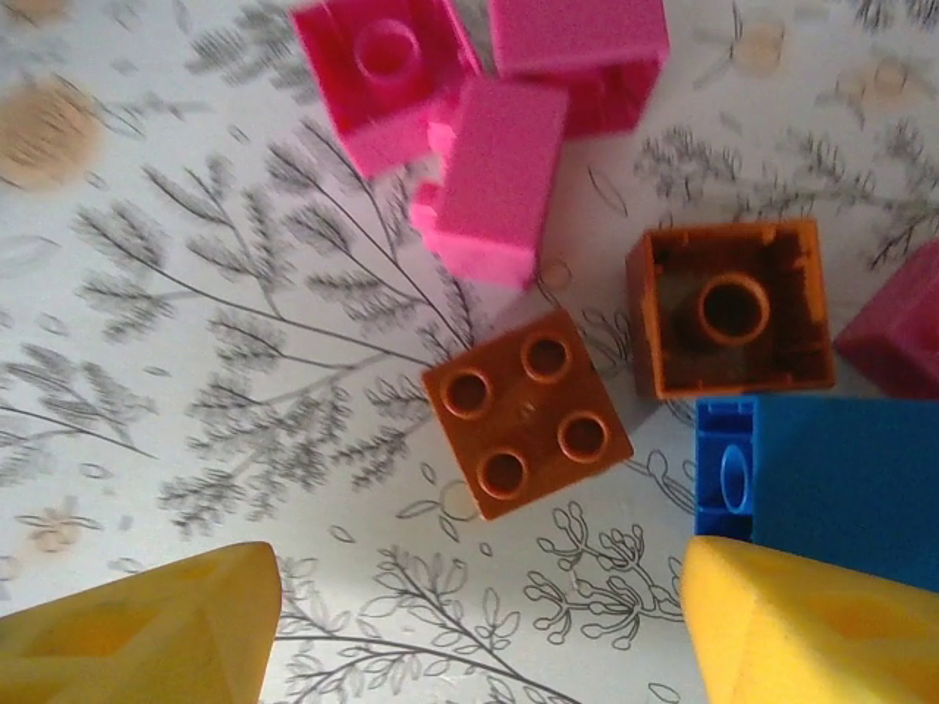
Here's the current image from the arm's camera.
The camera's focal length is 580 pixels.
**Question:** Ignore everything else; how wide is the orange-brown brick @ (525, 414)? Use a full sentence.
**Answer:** The orange-brown brick @ (525, 414) is approximately 3.0 centimeters in width.

